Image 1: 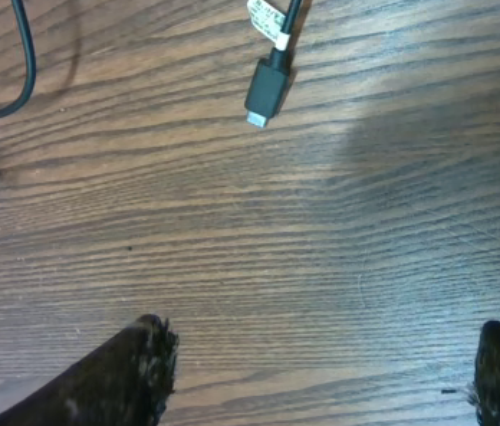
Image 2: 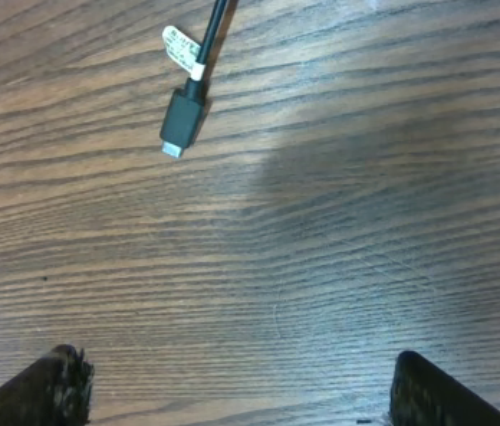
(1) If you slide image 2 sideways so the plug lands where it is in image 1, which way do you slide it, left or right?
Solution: Right
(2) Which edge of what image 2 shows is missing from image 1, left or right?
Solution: Right
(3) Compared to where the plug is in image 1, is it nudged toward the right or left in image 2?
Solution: Left
